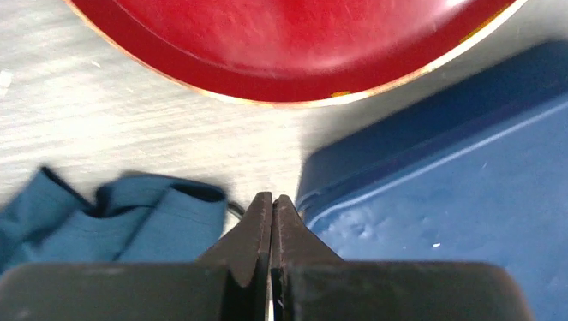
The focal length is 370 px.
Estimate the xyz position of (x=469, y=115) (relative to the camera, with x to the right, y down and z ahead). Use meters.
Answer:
(0.093, -0.023, 0.185)

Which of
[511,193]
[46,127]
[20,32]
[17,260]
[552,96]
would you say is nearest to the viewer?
[552,96]

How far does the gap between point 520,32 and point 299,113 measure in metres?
0.134

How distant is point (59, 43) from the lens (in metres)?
0.248

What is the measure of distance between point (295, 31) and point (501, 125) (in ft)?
0.397

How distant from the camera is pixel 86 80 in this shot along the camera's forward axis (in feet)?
0.849

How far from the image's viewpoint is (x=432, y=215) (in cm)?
19.3

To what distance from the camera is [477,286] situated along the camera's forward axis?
33mm

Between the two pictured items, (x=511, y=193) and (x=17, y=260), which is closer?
(x=511, y=193)

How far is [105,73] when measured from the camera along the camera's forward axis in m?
0.254

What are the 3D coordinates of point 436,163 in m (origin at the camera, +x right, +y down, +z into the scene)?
(0.073, 0.002, 0.177)

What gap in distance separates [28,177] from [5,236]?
5.2 cm

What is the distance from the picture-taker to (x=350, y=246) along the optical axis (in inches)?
8.21

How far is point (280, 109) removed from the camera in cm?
24.8

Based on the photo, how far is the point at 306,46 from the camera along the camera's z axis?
22.2 centimetres

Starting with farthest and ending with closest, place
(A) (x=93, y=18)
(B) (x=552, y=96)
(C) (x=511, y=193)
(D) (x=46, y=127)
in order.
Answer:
(D) (x=46, y=127), (A) (x=93, y=18), (C) (x=511, y=193), (B) (x=552, y=96)

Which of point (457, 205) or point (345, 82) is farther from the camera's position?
point (345, 82)

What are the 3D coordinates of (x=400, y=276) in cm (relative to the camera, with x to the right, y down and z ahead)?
(1.1, 1.0, 3.4)

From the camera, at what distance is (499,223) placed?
0.624 ft

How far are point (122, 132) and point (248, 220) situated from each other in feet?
0.671

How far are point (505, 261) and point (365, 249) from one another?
7.5cm

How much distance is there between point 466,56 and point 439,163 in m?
0.078

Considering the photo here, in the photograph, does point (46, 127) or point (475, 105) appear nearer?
point (475, 105)
